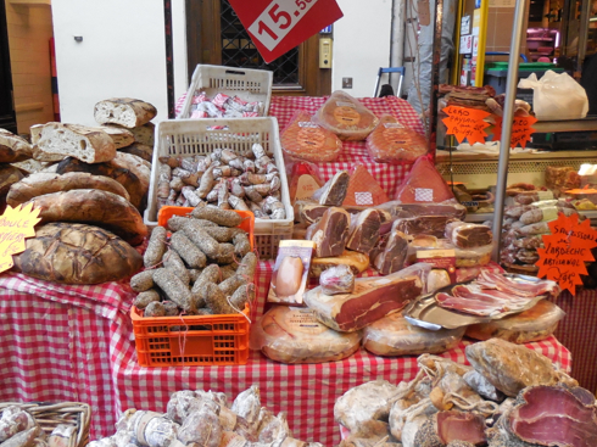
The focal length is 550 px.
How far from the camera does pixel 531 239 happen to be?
9.43 ft

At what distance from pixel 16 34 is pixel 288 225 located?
10.3 metres

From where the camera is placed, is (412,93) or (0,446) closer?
(0,446)

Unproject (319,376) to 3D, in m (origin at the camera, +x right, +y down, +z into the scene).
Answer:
(0.07, 0.54, 1.94)

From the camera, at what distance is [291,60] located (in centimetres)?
698

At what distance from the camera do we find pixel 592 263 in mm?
2916

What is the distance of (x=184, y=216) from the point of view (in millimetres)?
2502

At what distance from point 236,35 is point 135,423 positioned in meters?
5.99

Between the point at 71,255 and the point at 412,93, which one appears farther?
the point at 412,93

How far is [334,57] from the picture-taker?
22.8ft

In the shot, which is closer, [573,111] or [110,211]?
[110,211]

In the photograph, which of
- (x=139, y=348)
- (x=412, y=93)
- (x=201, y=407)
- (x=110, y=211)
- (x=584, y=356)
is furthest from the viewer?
(x=412, y=93)

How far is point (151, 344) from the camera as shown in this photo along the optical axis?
1895 mm

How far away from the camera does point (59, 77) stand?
6.80m

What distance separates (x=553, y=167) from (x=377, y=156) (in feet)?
3.56

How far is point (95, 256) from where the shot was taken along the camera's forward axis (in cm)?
215

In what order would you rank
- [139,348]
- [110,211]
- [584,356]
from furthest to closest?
[584,356]
[110,211]
[139,348]

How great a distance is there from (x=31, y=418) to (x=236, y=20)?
5916mm

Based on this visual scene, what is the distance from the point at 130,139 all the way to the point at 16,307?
1527mm

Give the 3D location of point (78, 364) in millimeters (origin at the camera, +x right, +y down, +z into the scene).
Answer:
(-902, 579, 2241)

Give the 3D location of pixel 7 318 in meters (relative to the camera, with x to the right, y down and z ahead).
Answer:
(-1.17, 0.38, 2.19)

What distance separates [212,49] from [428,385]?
5.98 m

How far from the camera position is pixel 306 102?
397cm
